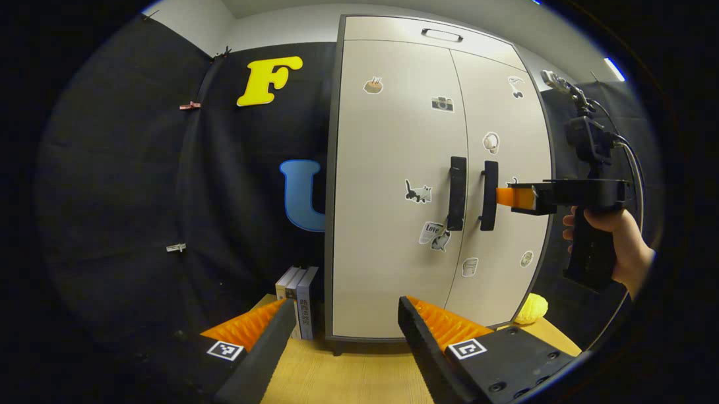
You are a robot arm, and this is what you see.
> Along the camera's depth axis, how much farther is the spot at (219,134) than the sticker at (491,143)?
Approximately 14 in.
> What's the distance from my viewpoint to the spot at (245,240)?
It's about 31 in away.
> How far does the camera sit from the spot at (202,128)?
Looks like 28 in.
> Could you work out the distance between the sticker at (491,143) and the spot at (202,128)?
About 42 in, straight-line.
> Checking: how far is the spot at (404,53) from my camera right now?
Its depth is about 14 in.
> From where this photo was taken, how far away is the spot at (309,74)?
It's roughly 30 in from the lens.
